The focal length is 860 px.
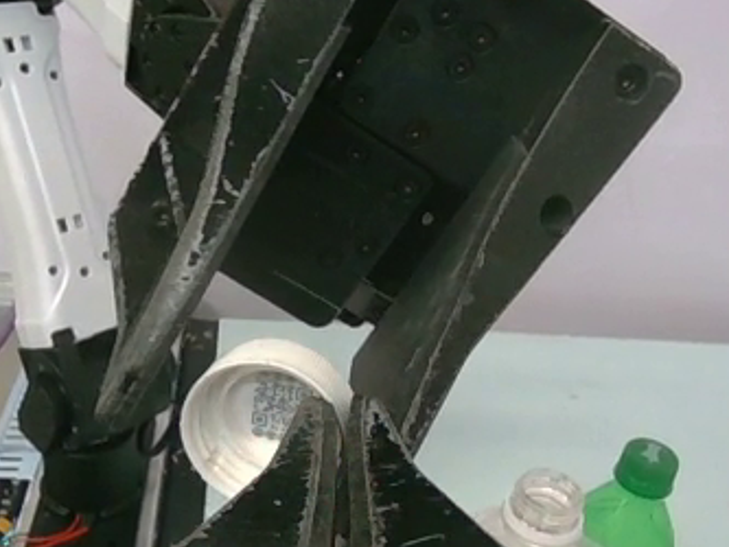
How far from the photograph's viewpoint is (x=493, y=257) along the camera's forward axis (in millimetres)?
177

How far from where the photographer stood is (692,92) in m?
0.820

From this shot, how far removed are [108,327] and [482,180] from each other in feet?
1.240

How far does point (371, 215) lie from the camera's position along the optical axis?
8.09 inches

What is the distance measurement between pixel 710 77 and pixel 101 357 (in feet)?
2.024

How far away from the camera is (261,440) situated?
0.508ft

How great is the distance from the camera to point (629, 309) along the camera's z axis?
931mm

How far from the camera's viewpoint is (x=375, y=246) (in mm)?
208

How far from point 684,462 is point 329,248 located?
1.974 ft

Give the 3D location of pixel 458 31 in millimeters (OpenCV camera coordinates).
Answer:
(20, -53, 190)

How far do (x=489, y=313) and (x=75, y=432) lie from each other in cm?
40.3

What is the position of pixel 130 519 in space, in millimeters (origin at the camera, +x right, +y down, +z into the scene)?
(-161, 169, 576)

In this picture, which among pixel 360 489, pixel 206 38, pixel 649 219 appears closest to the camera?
pixel 360 489

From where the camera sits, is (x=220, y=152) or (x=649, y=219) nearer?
(x=220, y=152)

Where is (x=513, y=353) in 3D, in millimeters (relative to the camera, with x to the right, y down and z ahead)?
(145, 79, 838)

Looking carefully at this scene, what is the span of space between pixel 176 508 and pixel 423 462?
0.645ft

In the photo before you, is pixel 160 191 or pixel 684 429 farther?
pixel 684 429

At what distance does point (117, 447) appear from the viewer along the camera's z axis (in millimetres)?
551

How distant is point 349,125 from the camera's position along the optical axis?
0.652 ft

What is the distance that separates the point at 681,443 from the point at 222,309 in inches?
17.80

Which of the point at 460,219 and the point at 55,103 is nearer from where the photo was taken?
the point at 460,219

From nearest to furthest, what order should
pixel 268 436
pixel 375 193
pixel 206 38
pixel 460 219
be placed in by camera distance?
pixel 268 436 → pixel 460 219 → pixel 375 193 → pixel 206 38

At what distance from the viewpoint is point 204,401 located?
0.504 ft
